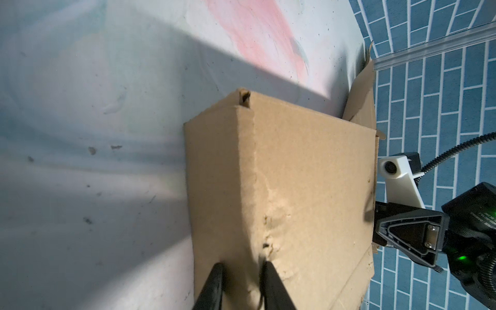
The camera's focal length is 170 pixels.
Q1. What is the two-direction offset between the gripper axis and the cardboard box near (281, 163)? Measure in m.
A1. 0.024 m to the right and 0.047 m up, roughly.

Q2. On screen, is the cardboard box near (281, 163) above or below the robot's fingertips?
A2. In the photo, the cardboard box near (281, 163) is above the robot's fingertips.

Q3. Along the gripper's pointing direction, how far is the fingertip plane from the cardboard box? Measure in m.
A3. 0.027 m forward.

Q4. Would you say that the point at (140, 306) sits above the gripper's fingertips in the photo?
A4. No.

